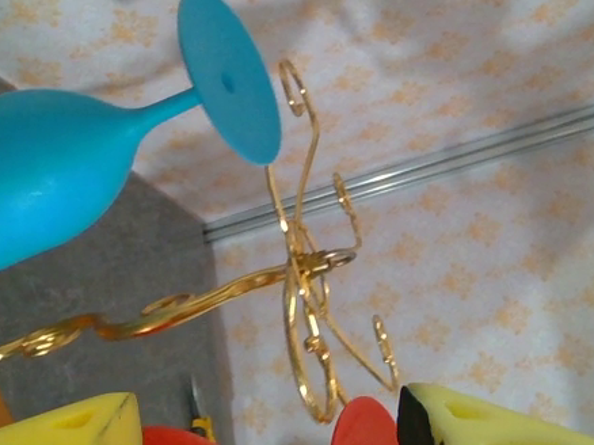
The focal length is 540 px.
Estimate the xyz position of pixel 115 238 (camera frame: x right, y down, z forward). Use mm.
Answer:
(-239, 21, 691)

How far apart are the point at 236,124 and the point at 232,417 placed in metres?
0.79

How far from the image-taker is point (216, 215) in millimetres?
987

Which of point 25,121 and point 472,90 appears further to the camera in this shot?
point 472,90

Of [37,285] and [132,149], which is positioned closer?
[132,149]

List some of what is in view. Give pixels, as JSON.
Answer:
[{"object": "blue wine glass", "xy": [18, 181]}]

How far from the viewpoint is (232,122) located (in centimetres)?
20.8

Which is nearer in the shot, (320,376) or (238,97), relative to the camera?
(238,97)

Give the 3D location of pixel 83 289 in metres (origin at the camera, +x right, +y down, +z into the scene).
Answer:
(-0.245, 0.077, 0.599)

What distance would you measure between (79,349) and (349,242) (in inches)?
19.94

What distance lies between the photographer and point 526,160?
34.70 inches

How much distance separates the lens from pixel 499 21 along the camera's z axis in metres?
0.64

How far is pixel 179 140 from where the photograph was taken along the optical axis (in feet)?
2.44

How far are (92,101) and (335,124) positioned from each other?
569 millimetres

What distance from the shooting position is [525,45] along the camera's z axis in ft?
2.27

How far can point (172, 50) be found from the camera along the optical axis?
23.00 inches

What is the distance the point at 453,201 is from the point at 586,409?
35.4 centimetres

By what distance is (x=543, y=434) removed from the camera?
0.07 meters
